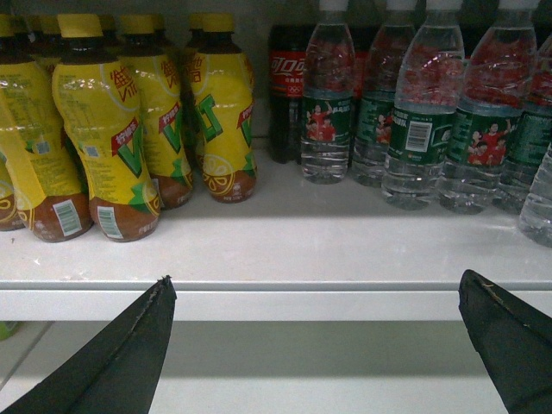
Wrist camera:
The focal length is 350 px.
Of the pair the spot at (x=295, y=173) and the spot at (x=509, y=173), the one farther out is the spot at (x=295, y=173).
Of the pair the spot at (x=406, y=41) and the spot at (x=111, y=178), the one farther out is the spot at (x=406, y=41).
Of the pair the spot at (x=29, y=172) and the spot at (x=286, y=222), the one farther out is the spot at (x=286, y=222).
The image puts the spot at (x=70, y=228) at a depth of 13.8 inches.
